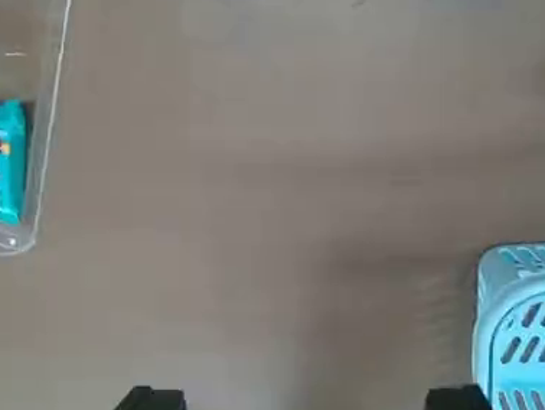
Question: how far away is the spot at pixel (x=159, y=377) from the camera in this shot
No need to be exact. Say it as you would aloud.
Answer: Sixty-nine centimetres.

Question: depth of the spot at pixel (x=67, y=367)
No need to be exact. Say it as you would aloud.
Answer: Seventy centimetres.

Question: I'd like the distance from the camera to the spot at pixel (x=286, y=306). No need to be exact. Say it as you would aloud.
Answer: Sixty-four centimetres.

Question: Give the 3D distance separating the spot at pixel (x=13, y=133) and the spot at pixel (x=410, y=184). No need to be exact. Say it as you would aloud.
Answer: Forty centimetres.

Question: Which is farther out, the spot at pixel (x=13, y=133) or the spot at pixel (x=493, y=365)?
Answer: The spot at pixel (x=13, y=133).

